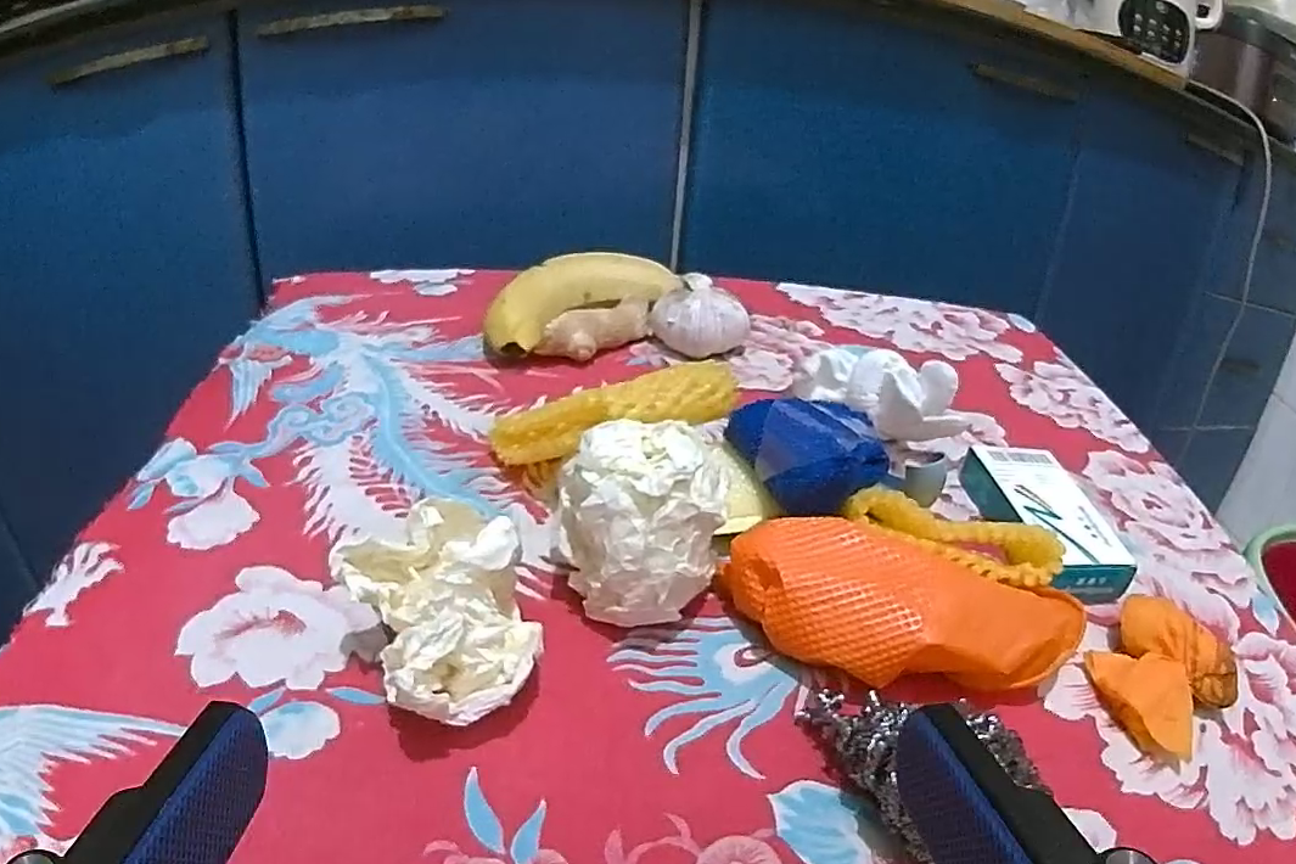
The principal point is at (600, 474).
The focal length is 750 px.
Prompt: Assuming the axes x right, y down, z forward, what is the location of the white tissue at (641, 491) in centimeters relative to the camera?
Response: 1.5, 0.0, 22.0

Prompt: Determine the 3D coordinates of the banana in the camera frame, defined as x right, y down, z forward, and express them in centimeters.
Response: -1.3, -12.3, 43.2

